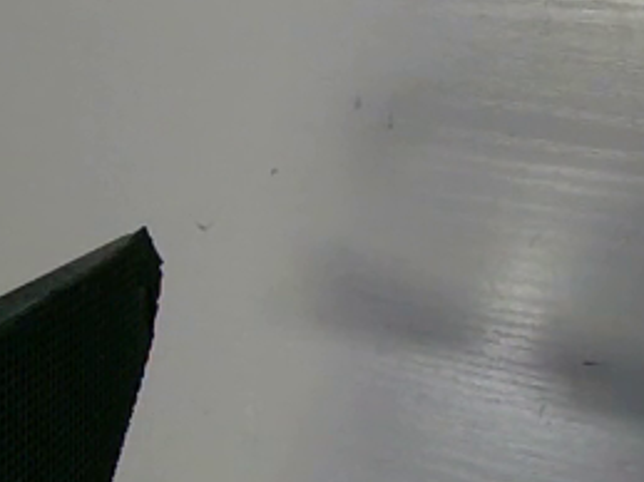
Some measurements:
### Now determine: the spot at pixel <113, 73> or the spot at pixel <36, 403>, which is farther from the camera?
the spot at pixel <113, 73>

### the depth at the spot at pixel <361, 58>? No need to be exact.
21 cm

### Can you measure the spot at pixel <36, 403> to the spot at pixel <165, 167>? No need to be exact.
12 cm

### How far into the scene is the spot at pixel <165, 167>, counting from the camera? No need to be exact.
23 cm

### Please tell me the depth of the spot at pixel <170, 177> as seen from the camera. No need to be exact.
23 cm

### Camera distance of the spot at pixel <277, 339>? No need to be exact.
23 cm

### What depth would a depth sensor at the camera report for the spot at pixel <135, 83>? No need to be exact.
23 cm

### How far apart, point to point, are the spot at pixel <113, 73> and the spot at pixel <361, 58>? No need to be exact.
6 cm

